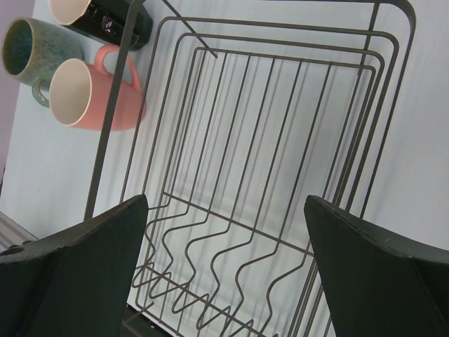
To be in line with the green speckled cup at (36, 45), the fingertips should slide 27.6 centimeters to the left.
Along where the gripper points, the separation between its tips and the rack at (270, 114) is 17.0 centimeters.
The remaining forward travel before the fingers are even with the green speckled cup at (36, 45) is 30.7 centimeters.
From the end effector fingertips to the small handle at (36, 90) it is 41.6 centimeters.
The distance from the camera to the black cup at (97, 19) is 31.8 centimeters.
Measured left/right from the fingertips, the pink mug sits 19.7 centimeters to the left.
Moving straight along its axis, the tool tip reaches the level of the pink mug after 23.6 centimeters.
